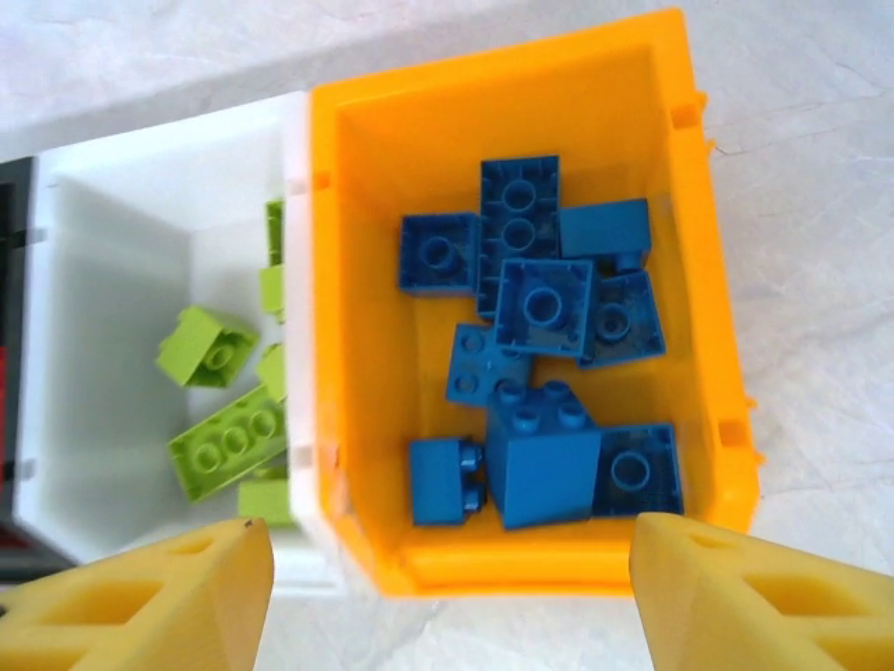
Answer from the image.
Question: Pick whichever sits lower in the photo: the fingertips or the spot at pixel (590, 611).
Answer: The spot at pixel (590, 611).

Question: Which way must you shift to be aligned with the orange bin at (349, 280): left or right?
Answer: Left.

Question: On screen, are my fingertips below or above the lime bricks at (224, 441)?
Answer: Below.

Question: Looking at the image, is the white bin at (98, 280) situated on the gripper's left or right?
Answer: Left.

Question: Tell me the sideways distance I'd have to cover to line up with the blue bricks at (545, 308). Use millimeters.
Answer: Right 35mm.

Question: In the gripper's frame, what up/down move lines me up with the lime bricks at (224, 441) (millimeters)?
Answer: Down 79mm.

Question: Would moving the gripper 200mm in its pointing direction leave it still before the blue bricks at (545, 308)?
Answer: No.

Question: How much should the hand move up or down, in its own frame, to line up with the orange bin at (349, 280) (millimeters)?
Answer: Up 10mm.

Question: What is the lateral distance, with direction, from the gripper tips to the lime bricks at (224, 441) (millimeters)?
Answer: Left 100mm.

